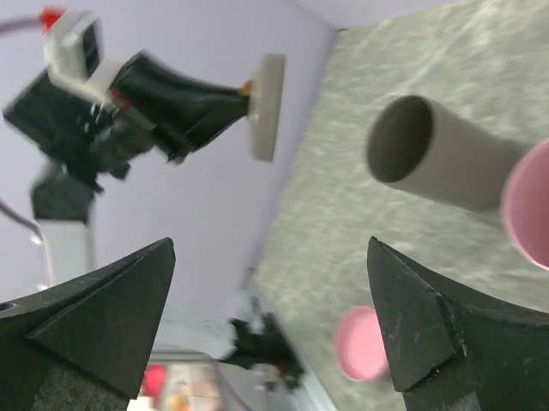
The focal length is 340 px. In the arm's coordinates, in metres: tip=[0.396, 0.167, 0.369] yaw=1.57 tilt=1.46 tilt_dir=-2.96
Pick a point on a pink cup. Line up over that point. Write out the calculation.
Pink cup: at (528, 205)
Where the gripper would land: right of the picture
Gap right in the picture ~ 0.023 m, ignoring height (the point only appears left of the landing spot because of the viewpoint)
Gap up in the picture ~ 0.071 m
Picture right, in the arm's axes = (cos(yaw), sin(yaw)) = (cos(1.57), sin(1.57)) = (0.001, 1.000)
Picture up, in the arm's axes = (-sin(yaw), cos(yaw)) = (-1.000, 0.001)
Move = gap right * picture right + gap up * picture up = 0.023 * (0.001, 1.000) + 0.071 * (-1.000, 0.001) = (-0.071, 0.023) m
New position = tip + move = (0.396, 0.167) + (-0.071, 0.023) = (0.325, 0.190) m
Distance to move = sqrt((-0.071)**2 + 0.023**2) = 0.075 m
Lined up already (within 0.02 m)? 0.075 >= 0.02, so no
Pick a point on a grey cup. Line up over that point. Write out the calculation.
Grey cup: at (433, 158)
Where the gripper would land: right of the picture
Gap right in the picture ~ -0.039 m
Gap up in the picture ~ 0.150 m
Picture right, in the arm's axes = (cos(yaw), sin(yaw)) = (cos(1.57), sin(1.57)) = (0.001, 1.000)
Picture up, in the arm's axes = (-sin(yaw), cos(yaw)) = (-1.000, 0.001)
Move = gap right * picture right + gap up * picture up = -0.039 * (0.001, 1.000) + 0.150 * (-1.000, 0.001) = (-0.150, -0.039) m
New position = tip + move = (0.396, 0.167) + (-0.150, -0.039) = (0.246, 0.128) m
Distance to move = sqrt((-0.150)**2 + (-0.039)**2) = 0.155 m
Lined up already (within 0.02 m)? 0.155 >= 0.02, so no
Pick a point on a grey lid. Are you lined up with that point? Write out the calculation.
Grey lid: at (269, 108)
Where the gripper would land: right of the picture
Gap right in the picture ~ -0.070 m
Gap up in the picture ~ 0.155 m
Picture right, in the arm's axes = (cos(yaw), sin(yaw)) = (cos(1.57), sin(1.57)) = (0.001, 1.000)
Picture up, in the arm's axes = (-sin(yaw), cos(yaw)) = (-1.000, 0.001)
Move = gap right * picture right + gap up * picture up = -0.070 * (0.001, 1.000) + 0.155 * (-1.000, 0.001) = (-0.155, -0.070) m
New position = tip + move = (0.396, 0.167) + (-0.155, -0.070) = (0.241, 0.097) m
Distance to move = sqrt((-0.155)**2 + (-0.070)**2) = 0.170 m
Lined up (within 0.02 m)? 0.170 >= 0.02, so no
